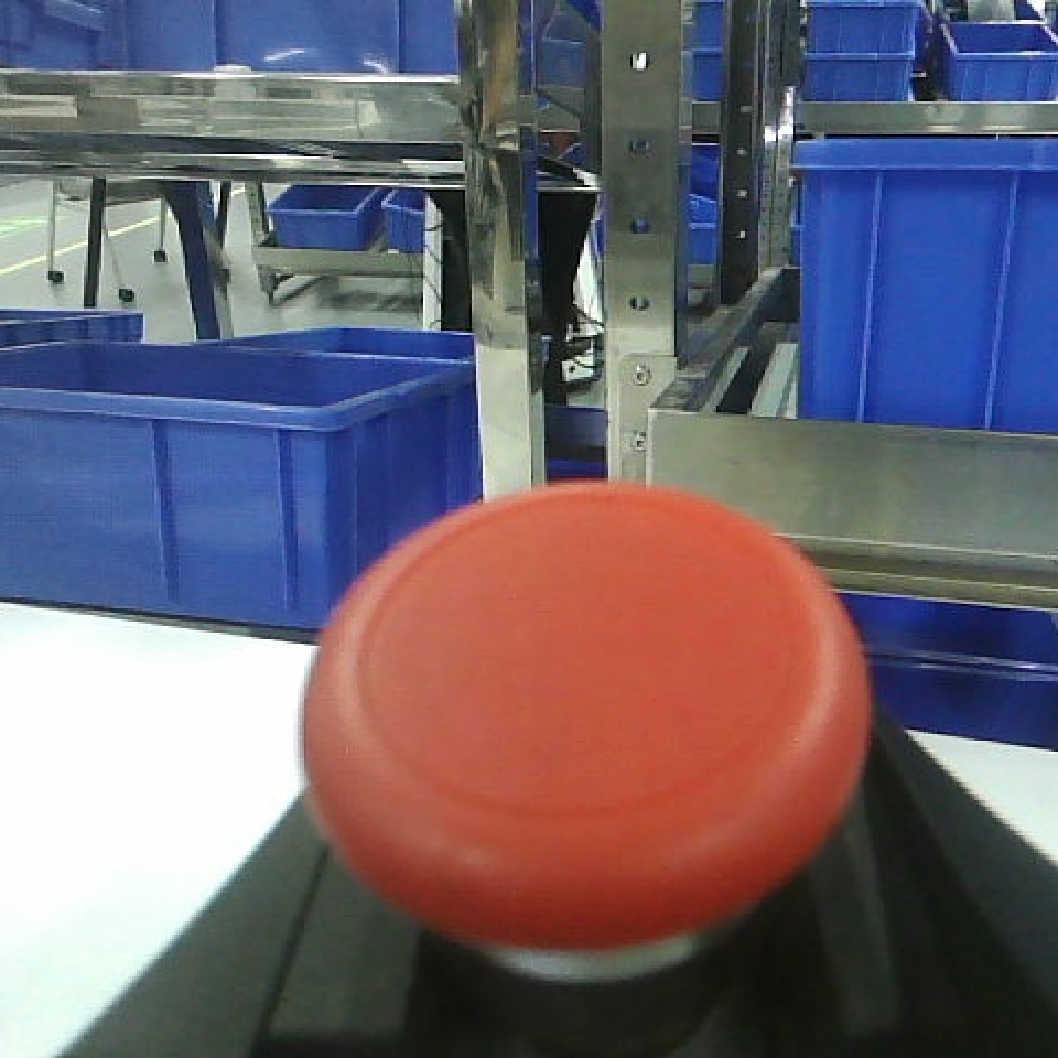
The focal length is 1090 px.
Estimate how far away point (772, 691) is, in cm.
7.4
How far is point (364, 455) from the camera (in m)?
0.817
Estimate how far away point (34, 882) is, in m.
0.527
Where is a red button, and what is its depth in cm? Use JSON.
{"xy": [589, 706], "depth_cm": 7.4}
